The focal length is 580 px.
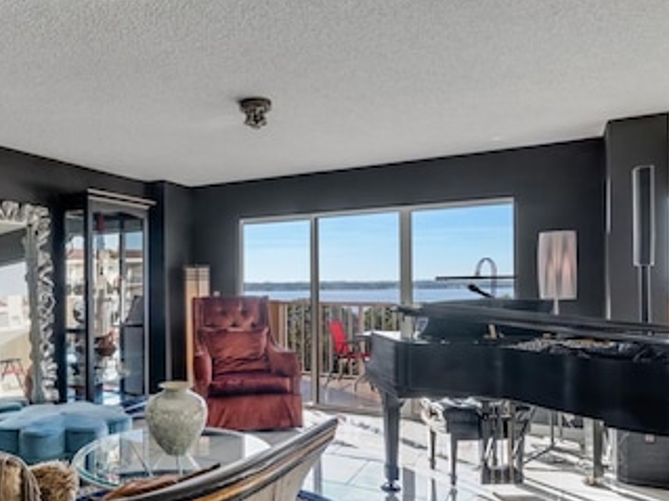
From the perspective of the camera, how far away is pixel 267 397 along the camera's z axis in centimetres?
452

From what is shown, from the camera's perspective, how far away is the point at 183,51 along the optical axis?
8.69 feet

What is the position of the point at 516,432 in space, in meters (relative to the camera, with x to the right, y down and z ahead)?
(1.03, 1.09, 3.67)

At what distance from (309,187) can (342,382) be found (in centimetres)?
211

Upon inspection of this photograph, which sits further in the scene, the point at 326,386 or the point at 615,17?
the point at 326,386

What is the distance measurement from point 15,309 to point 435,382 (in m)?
3.31

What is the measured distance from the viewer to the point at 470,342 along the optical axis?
129 inches

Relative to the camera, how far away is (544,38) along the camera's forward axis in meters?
2.90

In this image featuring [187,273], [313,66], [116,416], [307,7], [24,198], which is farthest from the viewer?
[187,273]

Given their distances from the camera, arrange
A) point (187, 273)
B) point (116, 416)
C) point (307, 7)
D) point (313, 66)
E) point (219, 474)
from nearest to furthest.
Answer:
point (219, 474), point (307, 7), point (313, 66), point (116, 416), point (187, 273)

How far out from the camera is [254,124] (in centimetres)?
345

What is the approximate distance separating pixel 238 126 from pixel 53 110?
1237mm

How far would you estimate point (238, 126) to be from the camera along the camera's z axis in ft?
13.1

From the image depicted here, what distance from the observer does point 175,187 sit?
5999 millimetres

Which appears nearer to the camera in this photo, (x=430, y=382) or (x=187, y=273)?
(x=430, y=382)

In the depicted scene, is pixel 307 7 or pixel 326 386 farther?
pixel 326 386

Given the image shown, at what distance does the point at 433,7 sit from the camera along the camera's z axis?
2469mm

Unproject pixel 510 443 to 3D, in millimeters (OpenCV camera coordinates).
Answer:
(981, 1137, 3609)

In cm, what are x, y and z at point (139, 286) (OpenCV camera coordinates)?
(-196, 35, 547)

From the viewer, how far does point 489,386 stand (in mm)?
2965

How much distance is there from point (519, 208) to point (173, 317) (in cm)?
338

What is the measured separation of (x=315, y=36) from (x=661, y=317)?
2975 mm

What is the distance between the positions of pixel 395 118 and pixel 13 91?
2411mm
